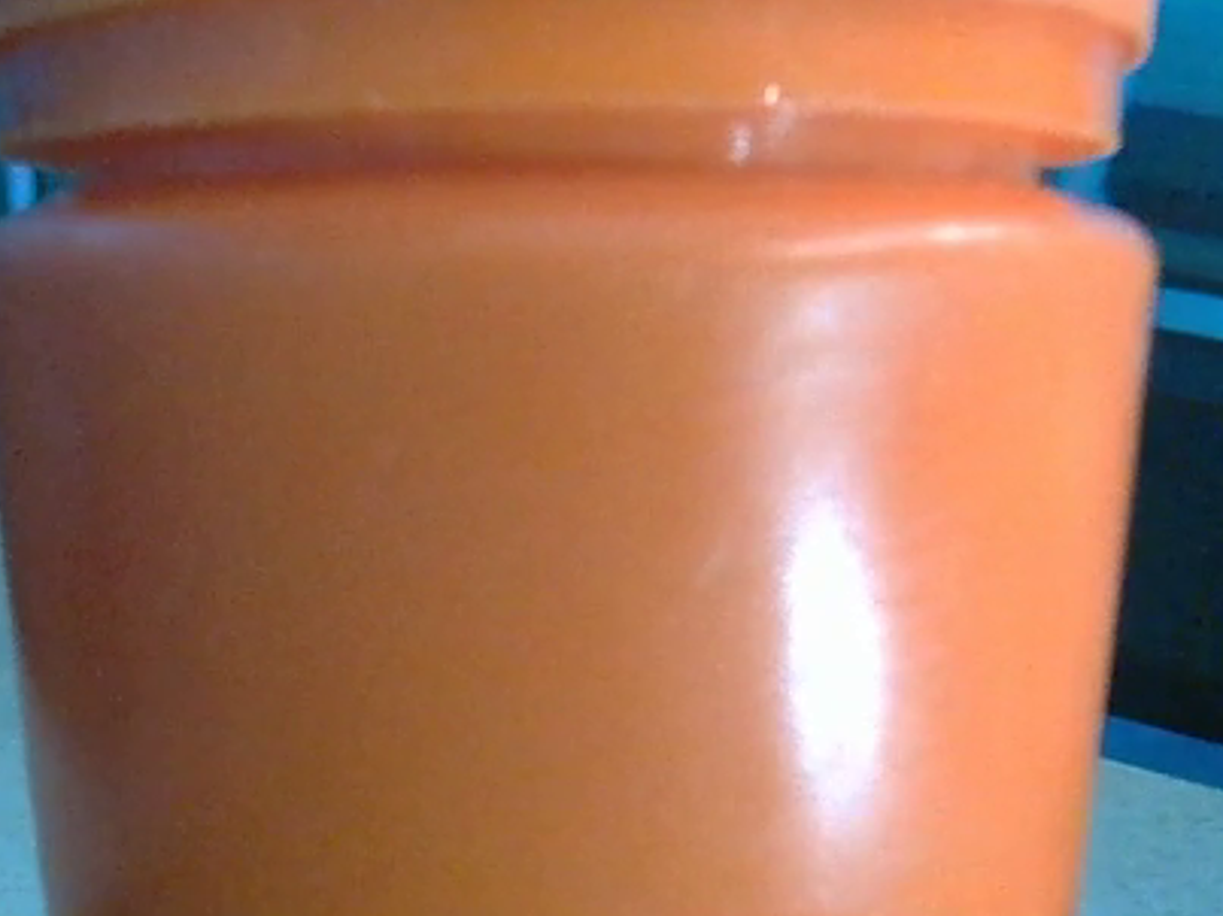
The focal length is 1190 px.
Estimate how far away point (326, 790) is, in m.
0.048
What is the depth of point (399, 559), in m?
0.045
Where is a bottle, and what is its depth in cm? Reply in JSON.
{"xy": [562, 605], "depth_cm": 4.5}
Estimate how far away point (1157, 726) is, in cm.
62.3
